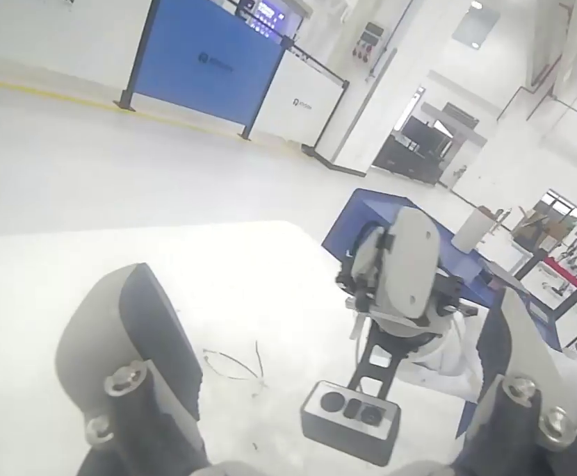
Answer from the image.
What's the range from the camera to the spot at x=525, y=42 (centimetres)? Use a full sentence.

The distance between the lens and the spot at x=525, y=42 is 546.9 cm.

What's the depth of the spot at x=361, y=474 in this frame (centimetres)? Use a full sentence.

The distance from the camera to the spot at x=361, y=474 is 35.9 cm.

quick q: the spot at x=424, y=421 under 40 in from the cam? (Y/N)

Y

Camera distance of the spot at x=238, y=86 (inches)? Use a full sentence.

From where the picture was taken, the spot at x=238, y=86 is about 146.5 in away.

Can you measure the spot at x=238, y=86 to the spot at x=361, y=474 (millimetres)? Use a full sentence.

The spot at x=238, y=86 and the spot at x=361, y=474 sit about 3887 mm from each other.

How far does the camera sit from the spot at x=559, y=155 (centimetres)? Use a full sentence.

Relative to the camera, the spot at x=559, y=155 sits at a depth of 543.8 cm.

